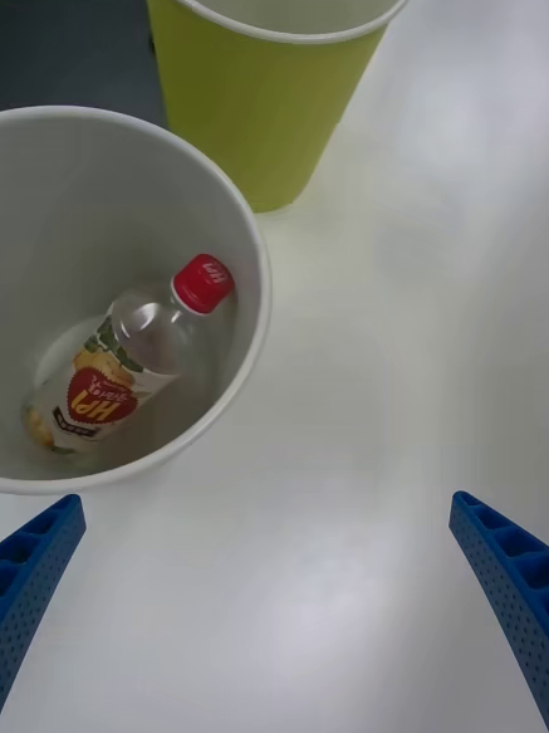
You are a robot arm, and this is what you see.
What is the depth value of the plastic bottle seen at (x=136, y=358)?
Seen from the camera, the plastic bottle seen at (x=136, y=358) lies at a depth of 31.2 centimeters.
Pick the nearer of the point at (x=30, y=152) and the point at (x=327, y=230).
Of the point at (x=30, y=152) and the point at (x=327, y=230), the camera is closer to the point at (x=30, y=152).
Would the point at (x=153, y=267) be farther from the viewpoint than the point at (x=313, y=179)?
no
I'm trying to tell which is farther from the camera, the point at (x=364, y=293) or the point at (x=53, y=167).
Measured from the camera, the farther of the point at (x=364, y=293) and the point at (x=53, y=167) is the point at (x=364, y=293).
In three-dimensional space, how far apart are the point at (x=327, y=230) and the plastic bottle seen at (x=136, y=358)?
Measured point to point, the point at (x=327, y=230) and the plastic bottle seen at (x=136, y=358) are 31.6 centimeters apart.
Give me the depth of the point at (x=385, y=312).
From the viewpoint of this photo, the point at (x=385, y=312) is 52.9 centimeters away.
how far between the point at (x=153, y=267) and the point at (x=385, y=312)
The point at (x=385, y=312) lies at a distance from the point at (x=153, y=267) of about 25.7 centimeters.
